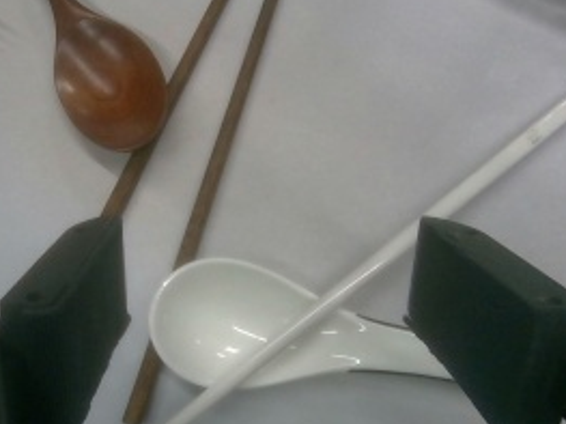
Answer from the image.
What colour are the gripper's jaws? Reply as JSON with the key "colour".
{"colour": "black"}
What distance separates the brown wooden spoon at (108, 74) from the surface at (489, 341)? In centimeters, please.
15.0
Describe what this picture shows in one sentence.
A gripper's two dark jaws reach in over a pale surface holding a brown wooden spoon, two thin brown sticks like chopsticks, a white spoon and a thin white stick lying across it.
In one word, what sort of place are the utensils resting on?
Table
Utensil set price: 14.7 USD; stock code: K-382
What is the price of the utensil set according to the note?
14.7 USD
